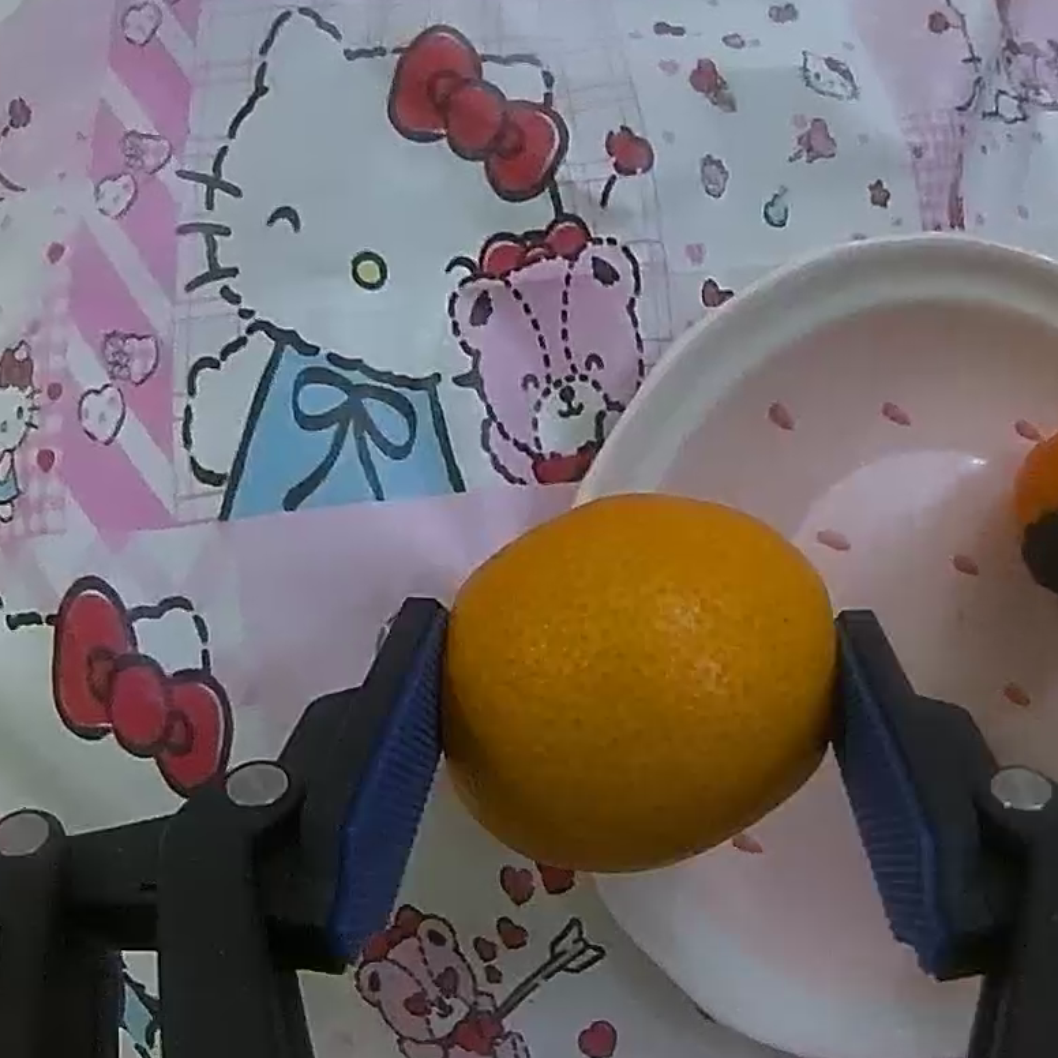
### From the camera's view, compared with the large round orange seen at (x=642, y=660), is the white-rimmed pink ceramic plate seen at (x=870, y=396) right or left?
right

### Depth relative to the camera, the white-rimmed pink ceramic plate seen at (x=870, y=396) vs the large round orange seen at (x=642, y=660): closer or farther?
farther

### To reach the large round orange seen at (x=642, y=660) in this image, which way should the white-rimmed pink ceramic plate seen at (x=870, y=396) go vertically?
down

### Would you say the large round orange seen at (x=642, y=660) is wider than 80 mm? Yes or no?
No

